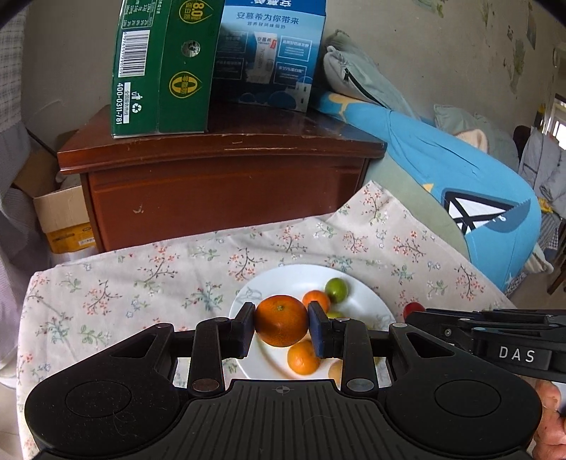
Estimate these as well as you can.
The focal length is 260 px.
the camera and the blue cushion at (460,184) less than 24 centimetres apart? No
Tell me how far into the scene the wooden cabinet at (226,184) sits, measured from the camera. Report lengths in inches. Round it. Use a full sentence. From the viewpoint of this photo, the wooden cabinet at (226,184) is 14 inches away.
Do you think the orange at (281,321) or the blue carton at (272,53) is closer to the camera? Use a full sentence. The orange at (281,321) and the blue carton at (272,53) differ in depth, and the closer of them is the orange.
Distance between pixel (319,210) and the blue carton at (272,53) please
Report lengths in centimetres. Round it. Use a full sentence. In the real scene, pixel (319,210) and the blue carton at (272,53) are separated by 34 centimetres, point to point.
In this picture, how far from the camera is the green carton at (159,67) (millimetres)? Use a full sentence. The range from the camera to the green carton at (159,67) is 208 millimetres.
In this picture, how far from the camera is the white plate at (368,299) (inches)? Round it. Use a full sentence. In camera coordinates, the white plate at (368,299) has a depth of 13 inches.
